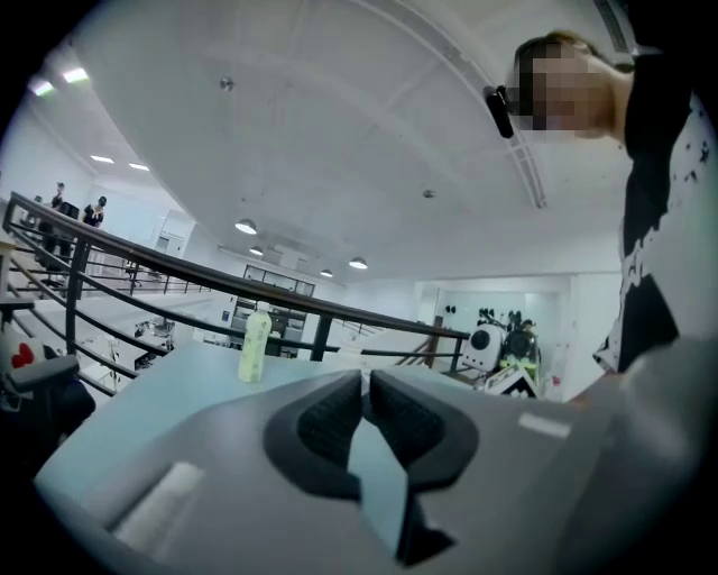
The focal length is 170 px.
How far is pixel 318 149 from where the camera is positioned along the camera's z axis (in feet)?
8.443

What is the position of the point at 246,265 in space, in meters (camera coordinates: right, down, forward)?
(-4.844, -0.855, 6.066)

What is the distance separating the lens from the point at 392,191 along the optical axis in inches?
131.45

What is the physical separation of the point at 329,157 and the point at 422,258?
10.468ft

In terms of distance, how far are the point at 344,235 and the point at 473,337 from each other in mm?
5049

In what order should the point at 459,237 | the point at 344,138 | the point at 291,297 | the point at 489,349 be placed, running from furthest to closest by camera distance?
1. the point at 459,237
2. the point at 344,138
3. the point at 489,349
4. the point at 291,297

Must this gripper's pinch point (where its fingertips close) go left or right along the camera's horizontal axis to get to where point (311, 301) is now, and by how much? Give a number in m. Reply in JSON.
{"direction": "left", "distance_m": 0.259}

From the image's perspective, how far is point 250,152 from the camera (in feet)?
8.269

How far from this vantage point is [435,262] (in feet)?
12.884

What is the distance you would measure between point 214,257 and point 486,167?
329.99 inches

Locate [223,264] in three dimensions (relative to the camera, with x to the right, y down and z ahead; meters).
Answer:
(-5.513, -0.861, 5.467)

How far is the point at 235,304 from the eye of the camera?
6.788 meters

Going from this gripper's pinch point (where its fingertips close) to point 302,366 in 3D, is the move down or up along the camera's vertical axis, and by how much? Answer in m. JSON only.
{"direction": "down", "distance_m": 0.255}

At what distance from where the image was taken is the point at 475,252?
3.160 meters

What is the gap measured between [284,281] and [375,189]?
16.893 ft

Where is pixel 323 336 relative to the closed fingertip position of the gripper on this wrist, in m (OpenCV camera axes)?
(-0.218, 0.204, 0.726)

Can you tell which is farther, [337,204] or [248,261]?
[248,261]

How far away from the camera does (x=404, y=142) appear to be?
7.089ft

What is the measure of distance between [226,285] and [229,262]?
7.034m

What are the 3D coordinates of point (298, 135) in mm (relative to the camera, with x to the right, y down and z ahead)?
(-1146, -2649, 2254)

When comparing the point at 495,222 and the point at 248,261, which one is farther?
the point at 248,261

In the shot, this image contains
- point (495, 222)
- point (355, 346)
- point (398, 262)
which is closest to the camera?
point (355, 346)

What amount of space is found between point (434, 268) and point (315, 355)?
376.2 cm

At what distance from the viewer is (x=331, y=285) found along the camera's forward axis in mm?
6906

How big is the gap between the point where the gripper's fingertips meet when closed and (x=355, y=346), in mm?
389

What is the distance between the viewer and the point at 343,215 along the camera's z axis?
177.93 inches

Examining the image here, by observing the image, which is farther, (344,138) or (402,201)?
(402,201)
